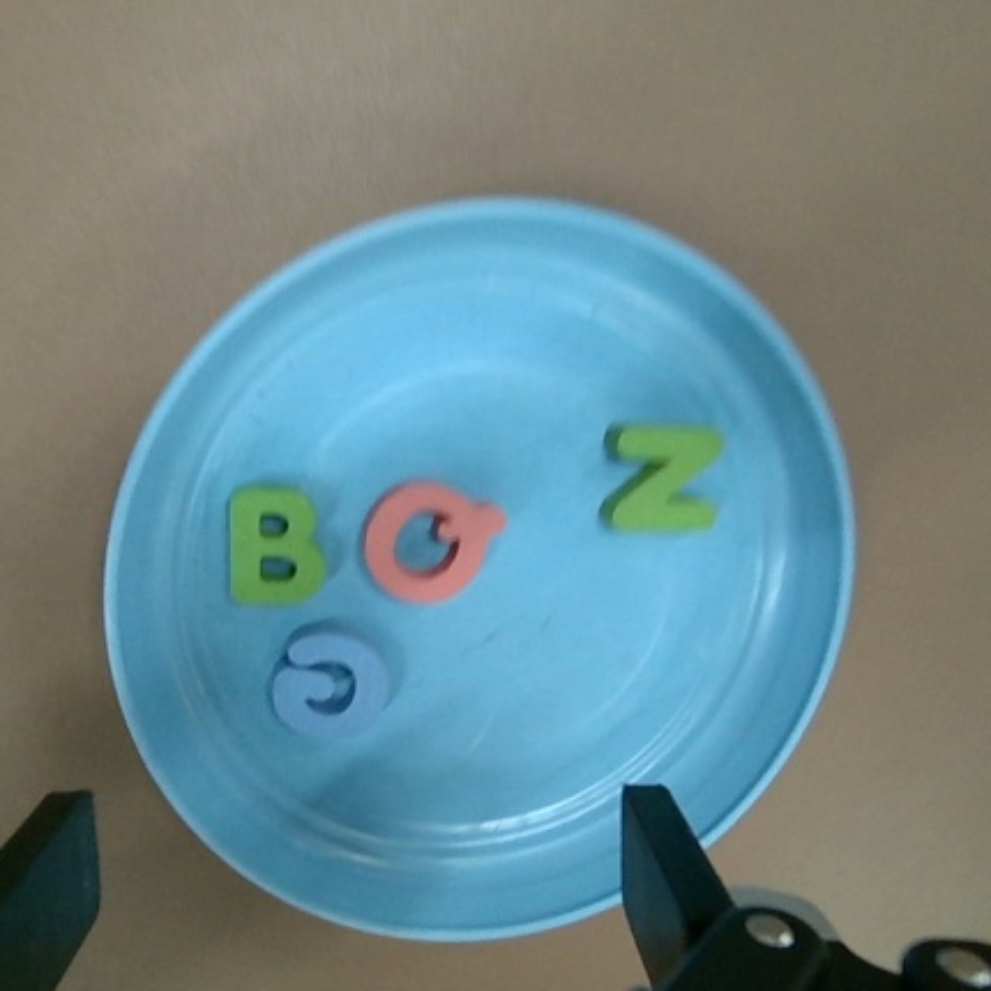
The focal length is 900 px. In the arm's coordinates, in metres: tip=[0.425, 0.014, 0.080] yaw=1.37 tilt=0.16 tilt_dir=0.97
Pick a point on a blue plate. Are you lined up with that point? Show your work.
Blue plate: at (466, 344)
Spot straight below the gripper: (331, 651)
Error right in the image ≈ 0.038 m
Error up in the image ≈ 0.081 m
Image right, in the arm's axes = (cos(yaw), sin(yaw)) = (cos(1.37), sin(1.37)) = (0.199, 0.980)
Image up, in the arm's axes = (-sin(yaw), cos(yaw)) = (-0.980, 0.199)
Move = error right × image right + error up × image up = 0.038 × (0.199, 0.980) + 0.081 × (-0.980, 0.199) = (-0.072, 0.053) m
Goal = tip + move = (0.425, 0.014) + (-0.072, 0.053) = (0.353, 0.067) m
Distance to move = √((-0.072)² + 0.053²) = 0.089 m
Lined up (within 0.02 m)? 0.089 ≥ 0.02, so no
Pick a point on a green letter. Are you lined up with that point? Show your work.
Green letter: at (277, 563)
Spot straight below the gripper: (331, 651)
Error right in the image ≈ -0.013 m
Error up in the image ≈ 0.024 m
Image right, in the arm's axes = (cos(yaw), sin(yaw)) = (cos(1.37), sin(1.37)) = (0.199, 0.980)
Image up, in the arm's axes = (-sin(yaw), cos(yaw)) = (-0.980, 0.199)
Move = error right × image right + error up × image up = -0.013 × (0.199, 0.980) + 0.024 × (-0.980, 0.199) = (-0.026, -0.008) m
Goal = tip + move = (0.425, 0.014) + (-0.026, -0.008) = (0.399, 0.006) m
Distance to move = √((-0.026)² + (-0.008)²) = 0.027 m
Lined up (within 0.02 m)? 0.027 ≥ 0.02, so no
